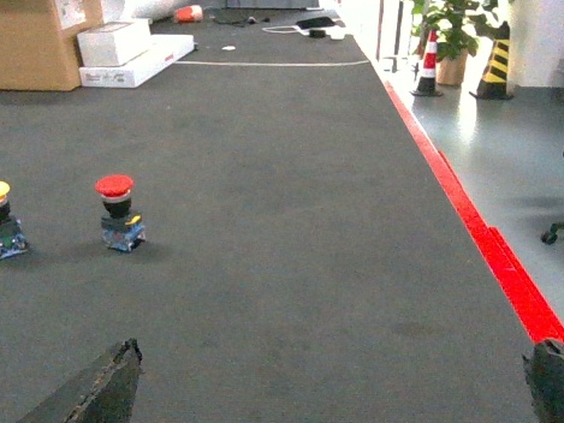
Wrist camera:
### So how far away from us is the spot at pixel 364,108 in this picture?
Somewhere near 105.3 cm.

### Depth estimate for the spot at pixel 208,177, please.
The camera is 73.8 cm from the spot at pixel 208,177.

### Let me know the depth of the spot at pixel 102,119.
98.9 cm or so.

